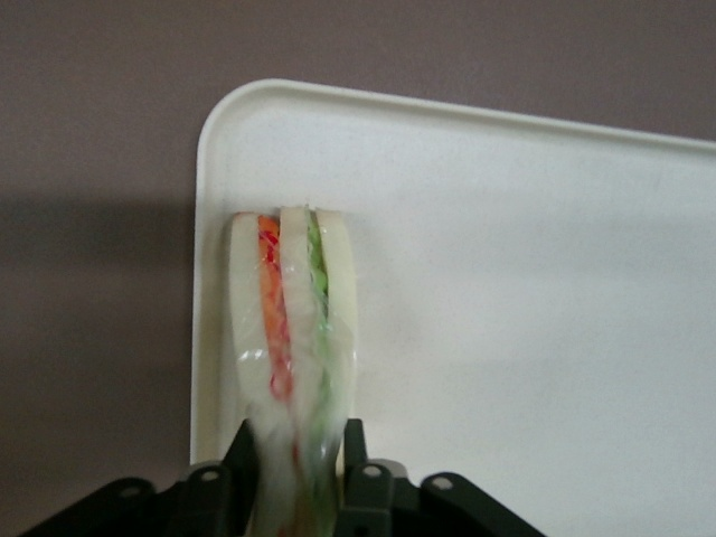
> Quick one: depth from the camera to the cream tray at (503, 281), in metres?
About 0.226 metres
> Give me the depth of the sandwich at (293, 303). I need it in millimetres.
About 146 millimetres
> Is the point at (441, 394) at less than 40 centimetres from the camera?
Yes
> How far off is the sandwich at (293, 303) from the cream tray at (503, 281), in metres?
About 0.126 metres
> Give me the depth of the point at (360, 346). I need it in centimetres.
About 21.9 centimetres
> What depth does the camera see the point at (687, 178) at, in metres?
About 0.234 metres
